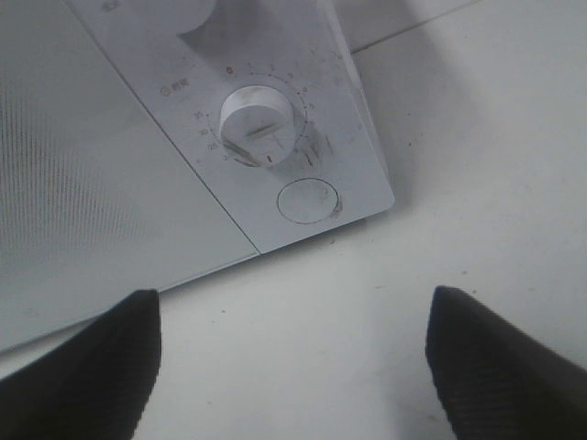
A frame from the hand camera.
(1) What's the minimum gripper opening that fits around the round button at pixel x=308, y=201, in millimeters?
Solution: 35 millimetres
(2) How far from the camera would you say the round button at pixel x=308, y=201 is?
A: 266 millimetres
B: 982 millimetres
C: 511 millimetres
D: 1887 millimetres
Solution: A
